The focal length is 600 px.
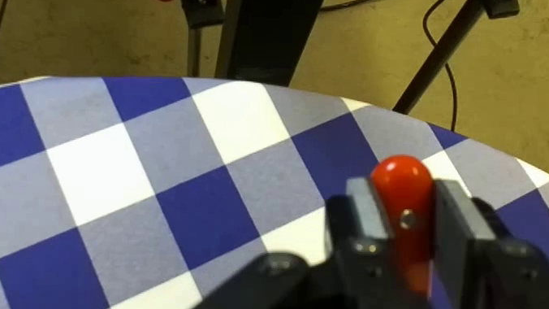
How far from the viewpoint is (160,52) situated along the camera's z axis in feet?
3.814

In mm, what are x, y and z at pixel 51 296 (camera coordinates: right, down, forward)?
(-104, 66, 281)

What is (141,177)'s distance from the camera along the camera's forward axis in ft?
1.012

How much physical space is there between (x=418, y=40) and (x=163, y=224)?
1.153m

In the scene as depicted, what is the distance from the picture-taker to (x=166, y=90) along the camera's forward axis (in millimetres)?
329

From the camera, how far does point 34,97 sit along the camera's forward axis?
1.034 ft

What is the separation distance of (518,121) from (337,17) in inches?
18.30

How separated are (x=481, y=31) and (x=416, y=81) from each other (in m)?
0.923

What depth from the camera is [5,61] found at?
110.4 cm

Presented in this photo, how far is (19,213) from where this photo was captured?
0.960 feet

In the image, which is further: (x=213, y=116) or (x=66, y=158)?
(x=213, y=116)

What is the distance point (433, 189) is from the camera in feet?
0.536

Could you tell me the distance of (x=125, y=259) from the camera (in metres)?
0.292

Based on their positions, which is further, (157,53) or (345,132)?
(157,53)

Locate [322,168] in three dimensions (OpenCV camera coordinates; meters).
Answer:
(0.026, 0.008, 0.327)

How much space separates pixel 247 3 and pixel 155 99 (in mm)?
252

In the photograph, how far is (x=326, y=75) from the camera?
4.192 ft

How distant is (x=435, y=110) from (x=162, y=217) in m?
1.054

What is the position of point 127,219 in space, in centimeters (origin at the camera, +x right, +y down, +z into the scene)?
(-7.3, 3.2, 30.0)

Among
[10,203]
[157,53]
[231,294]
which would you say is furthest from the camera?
[157,53]

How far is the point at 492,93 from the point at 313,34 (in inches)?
16.60

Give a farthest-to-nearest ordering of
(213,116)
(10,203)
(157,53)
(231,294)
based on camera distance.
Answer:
(157,53) > (213,116) > (10,203) > (231,294)

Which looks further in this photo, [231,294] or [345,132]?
[345,132]
